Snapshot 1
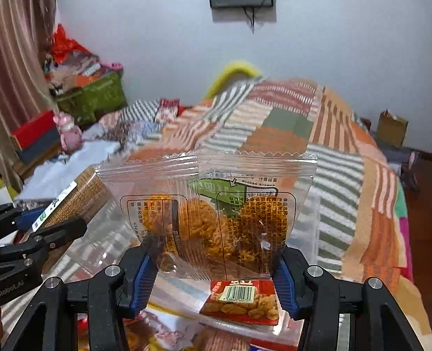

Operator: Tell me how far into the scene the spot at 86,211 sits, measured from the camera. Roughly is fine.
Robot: 16 centimeters
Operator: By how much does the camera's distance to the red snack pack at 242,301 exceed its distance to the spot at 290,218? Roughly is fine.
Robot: 10 centimeters
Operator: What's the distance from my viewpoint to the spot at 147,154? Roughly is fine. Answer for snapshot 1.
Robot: 48 centimeters
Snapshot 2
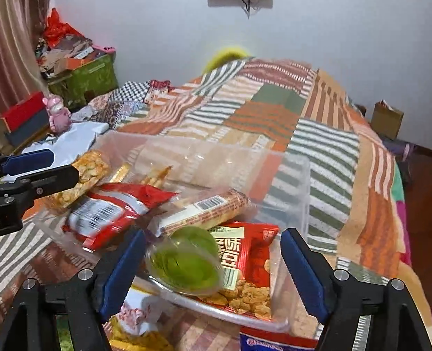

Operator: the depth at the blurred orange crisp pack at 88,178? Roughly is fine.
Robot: 19 centimeters
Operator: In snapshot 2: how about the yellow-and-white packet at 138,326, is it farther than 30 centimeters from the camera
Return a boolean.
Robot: false
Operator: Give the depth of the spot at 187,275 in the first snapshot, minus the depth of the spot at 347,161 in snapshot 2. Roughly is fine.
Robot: -20 centimeters
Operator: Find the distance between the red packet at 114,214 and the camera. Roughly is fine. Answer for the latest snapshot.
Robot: 15 centimeters
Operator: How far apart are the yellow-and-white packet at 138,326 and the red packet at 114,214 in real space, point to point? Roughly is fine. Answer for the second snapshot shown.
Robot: 9 centimeters
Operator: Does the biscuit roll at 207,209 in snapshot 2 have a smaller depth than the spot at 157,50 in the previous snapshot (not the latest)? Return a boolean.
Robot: true
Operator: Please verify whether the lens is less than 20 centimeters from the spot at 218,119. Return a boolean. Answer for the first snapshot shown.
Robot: false
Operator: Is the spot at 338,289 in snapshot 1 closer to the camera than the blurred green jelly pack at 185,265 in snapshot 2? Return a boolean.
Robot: true
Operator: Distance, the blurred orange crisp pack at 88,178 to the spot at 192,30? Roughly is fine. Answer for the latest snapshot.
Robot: 145 centimeters
